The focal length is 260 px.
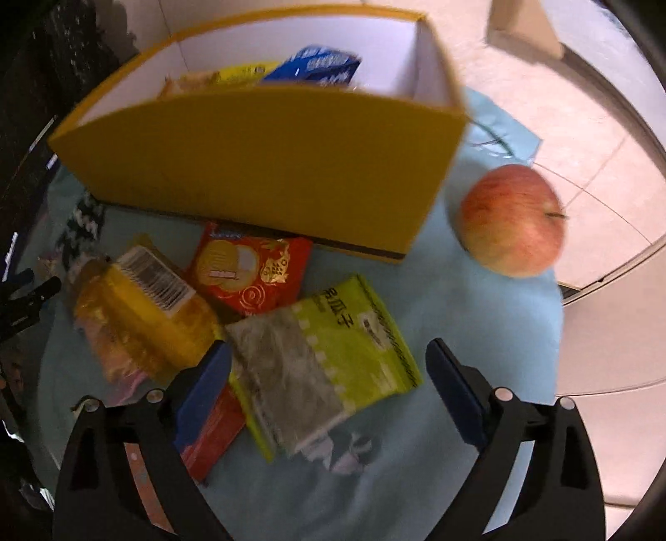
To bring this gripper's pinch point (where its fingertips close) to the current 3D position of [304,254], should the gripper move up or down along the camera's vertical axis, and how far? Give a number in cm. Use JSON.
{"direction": "up", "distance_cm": 4.7}

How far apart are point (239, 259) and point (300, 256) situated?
0.120 ft

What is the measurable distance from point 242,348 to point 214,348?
0.084 feet

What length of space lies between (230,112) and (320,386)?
0.435 feet

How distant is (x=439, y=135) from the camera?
7.5cm

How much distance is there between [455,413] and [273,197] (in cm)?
13.4

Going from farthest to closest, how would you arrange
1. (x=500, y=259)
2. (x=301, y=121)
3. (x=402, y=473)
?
(x=500, y=259) → (x=402, y=473) → (x=301, y=121)

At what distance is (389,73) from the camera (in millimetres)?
224

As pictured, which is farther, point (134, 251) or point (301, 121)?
point (134, 251)

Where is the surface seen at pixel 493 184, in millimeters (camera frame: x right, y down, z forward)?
(94, -50, 120)

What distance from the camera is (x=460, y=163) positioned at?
0.662 feet

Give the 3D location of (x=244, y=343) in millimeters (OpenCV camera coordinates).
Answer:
(-43, 36, 122)

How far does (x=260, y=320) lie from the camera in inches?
5.06

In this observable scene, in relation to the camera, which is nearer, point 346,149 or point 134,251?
point 346,149

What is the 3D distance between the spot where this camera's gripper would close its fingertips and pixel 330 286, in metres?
0.04

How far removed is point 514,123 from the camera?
0.21m

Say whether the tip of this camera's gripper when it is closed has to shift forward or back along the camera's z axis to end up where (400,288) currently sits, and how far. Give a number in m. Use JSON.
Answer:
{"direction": "forward", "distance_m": 0.028}

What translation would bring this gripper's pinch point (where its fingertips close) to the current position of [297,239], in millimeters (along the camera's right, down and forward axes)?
(-21, -56, 26)

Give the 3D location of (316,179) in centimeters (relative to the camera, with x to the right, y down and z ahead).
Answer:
(-0.7, -4.3, 11.3)

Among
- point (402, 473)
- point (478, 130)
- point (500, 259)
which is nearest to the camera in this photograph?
point (402, 473)

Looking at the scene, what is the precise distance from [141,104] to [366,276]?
16.7 cm

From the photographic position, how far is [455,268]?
6.37 inches

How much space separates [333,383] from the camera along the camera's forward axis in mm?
119

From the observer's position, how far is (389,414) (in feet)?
0.42

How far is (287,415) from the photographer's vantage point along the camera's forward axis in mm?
110

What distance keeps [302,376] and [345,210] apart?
87 millimetres

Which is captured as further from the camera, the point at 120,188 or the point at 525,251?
the point at 120,188
